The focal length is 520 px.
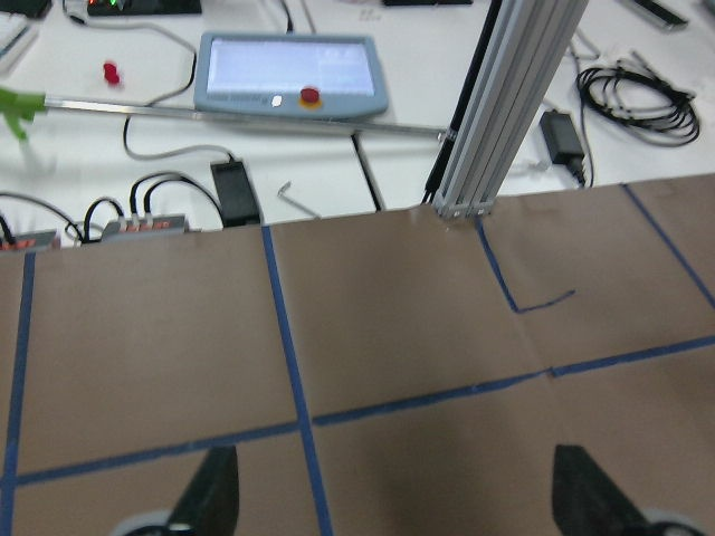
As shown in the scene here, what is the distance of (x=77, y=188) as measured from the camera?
659 mm

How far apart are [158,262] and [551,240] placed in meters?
0.447

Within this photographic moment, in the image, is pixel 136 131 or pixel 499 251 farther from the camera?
pixel 136 131

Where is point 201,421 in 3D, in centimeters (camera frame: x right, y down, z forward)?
(-13.9, 13.3, 45.4)

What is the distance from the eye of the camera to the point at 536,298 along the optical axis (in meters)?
0.570

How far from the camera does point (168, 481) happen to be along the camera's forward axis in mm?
423

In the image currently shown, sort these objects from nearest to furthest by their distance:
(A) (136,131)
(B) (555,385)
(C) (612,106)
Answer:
(B) (555,385), (A) (136,131), (C) (612,106)

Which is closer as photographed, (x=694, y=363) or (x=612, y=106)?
(x=694, y=363)

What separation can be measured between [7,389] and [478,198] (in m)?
0.502

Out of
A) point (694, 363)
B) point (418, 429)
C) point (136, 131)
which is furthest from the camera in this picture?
point (136, 131)

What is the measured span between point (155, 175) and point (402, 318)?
388mm

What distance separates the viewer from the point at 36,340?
477 millimetres

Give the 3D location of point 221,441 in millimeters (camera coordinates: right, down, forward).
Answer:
(-119, 148, 446)

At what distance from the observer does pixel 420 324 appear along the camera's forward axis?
534mm

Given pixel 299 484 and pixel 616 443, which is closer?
pixel 299 484

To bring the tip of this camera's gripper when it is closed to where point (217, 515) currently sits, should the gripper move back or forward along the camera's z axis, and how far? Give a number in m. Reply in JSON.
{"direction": "back", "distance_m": 0.036}

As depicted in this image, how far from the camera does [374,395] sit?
48.6 centimetres

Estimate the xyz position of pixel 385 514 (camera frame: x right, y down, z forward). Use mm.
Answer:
(21, 202, 429)

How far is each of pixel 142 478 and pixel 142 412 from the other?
5.6 centimetres

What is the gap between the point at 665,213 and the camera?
2.200 feet

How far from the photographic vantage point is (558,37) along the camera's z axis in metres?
0.437

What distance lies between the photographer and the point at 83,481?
1.366ft

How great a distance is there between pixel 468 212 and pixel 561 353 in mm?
188

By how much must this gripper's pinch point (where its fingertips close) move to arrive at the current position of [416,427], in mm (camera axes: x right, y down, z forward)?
(39, 86, 313)

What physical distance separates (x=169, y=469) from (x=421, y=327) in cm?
26.6

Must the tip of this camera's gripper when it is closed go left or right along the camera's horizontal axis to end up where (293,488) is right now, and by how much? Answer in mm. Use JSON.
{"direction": "left", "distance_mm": 68}

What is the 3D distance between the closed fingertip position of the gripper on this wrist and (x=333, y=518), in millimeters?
302
